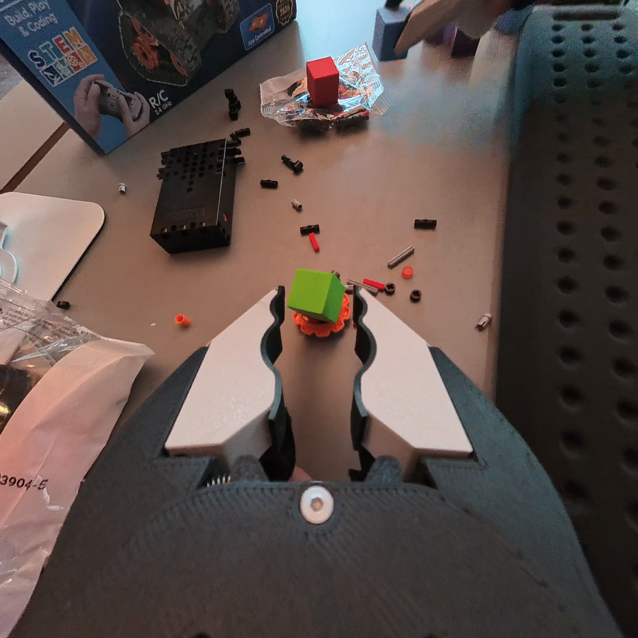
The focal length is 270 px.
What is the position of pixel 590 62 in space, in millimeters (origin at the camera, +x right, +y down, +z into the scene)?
(227, -215, 224)

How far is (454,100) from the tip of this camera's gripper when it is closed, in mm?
260

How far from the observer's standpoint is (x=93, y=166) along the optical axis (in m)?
0.300

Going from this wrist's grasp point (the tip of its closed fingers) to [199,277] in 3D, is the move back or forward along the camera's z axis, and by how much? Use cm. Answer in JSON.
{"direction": "forward", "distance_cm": 6.9}

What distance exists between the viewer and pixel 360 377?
0.266 ft

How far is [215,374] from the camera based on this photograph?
82mm

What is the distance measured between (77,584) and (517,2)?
1.132ft

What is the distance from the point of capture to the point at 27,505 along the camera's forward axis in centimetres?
14.1

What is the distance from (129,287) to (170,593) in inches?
9.53

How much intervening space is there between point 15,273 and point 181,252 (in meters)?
0.156

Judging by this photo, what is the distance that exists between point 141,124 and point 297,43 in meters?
0.221

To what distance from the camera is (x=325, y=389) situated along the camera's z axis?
17.2 cm

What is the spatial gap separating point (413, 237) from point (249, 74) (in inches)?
12.17

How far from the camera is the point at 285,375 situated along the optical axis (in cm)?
17.9

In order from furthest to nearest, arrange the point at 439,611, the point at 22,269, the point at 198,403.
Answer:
the point at 22,269, the point at 198,403, the point at 439,611

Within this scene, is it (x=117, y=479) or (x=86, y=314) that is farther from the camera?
(x=86, y=314)

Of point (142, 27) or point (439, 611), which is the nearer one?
point (439, 611)

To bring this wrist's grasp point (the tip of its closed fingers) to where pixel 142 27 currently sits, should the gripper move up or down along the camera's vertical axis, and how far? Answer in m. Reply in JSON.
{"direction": "up", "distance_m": 0.268}

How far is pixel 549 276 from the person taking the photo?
160 millimetres

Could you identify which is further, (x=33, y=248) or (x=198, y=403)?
(x=33, y=248)

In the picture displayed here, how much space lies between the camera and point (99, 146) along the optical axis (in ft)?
0.968

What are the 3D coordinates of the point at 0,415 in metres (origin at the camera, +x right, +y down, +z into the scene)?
(-0.196, 0.060, 0.165)

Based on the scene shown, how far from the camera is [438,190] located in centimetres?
22.1

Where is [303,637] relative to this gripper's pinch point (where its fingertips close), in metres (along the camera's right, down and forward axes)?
(-0.002, 0.058, -0.116)

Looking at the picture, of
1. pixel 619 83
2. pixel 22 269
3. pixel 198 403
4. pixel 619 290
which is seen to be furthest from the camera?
pixel 22 269

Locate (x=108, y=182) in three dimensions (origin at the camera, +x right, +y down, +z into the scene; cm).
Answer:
(-22.5, -14.5, 28.5)

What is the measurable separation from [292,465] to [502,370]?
134mm
